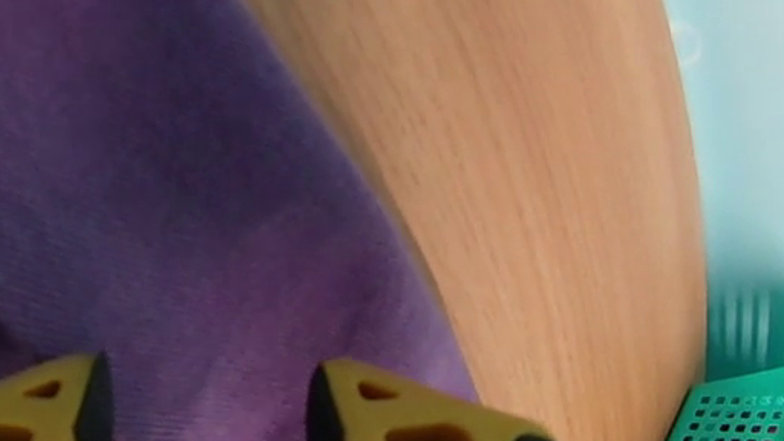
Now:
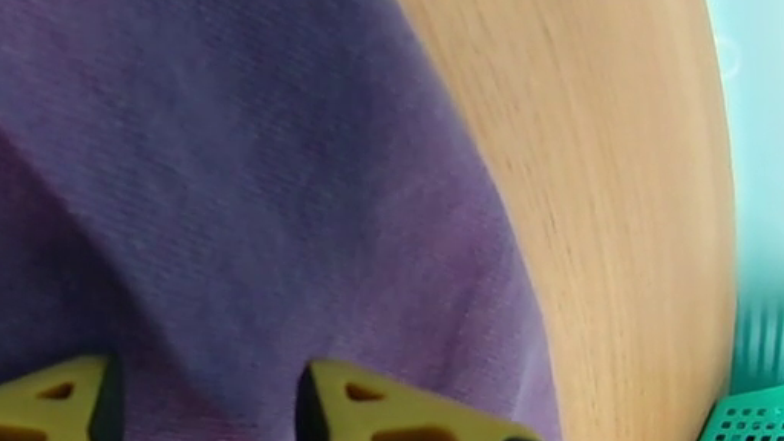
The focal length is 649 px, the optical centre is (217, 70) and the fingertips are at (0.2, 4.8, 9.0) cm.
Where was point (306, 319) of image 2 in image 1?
[185, 343]
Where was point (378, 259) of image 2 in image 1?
[254, 285]
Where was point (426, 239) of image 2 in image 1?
[305, 265]
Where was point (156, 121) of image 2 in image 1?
[11, 166]
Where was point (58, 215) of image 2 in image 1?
out of view
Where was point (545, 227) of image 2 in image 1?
[462, 237]
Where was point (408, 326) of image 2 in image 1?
[294, 347]
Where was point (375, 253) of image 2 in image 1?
[251, 279]
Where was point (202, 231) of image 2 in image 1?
[67, 264]
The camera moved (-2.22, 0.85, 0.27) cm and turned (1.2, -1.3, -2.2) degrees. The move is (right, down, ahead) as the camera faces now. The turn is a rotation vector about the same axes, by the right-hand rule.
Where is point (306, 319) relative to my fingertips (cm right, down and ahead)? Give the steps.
In image 1: (185, 343)
Lens distortion: too large to triangulate
Depth by eye ≈ 11.2 cm
Right of the camera ≈ 1.6 cm
Down from the camera ≈ 4.6 cm
From the fingertips = (right, down, depth) - fingertips = (1.6, 4.6, 11.2) - (0.2, 4.8, 9.0) = (1.4, -0.2, 2.2) cm
Between the fingers? no
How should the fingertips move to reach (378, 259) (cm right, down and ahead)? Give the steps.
In image 1: (254, 285)
Lens distortion: too large to triangulate
Depth by eye ≈ 12.1 cm
Right of the camera ≈ 3.2 cm
Down from the camera ≈ 3.7 cm
From the fingertips = (right, down, depth) - fingertips = (3.2, 3.7, 12.1) - (0.2, 4.8, 9.0) = (3.0, -1.1, 3.1) cm
Between the fingers? no
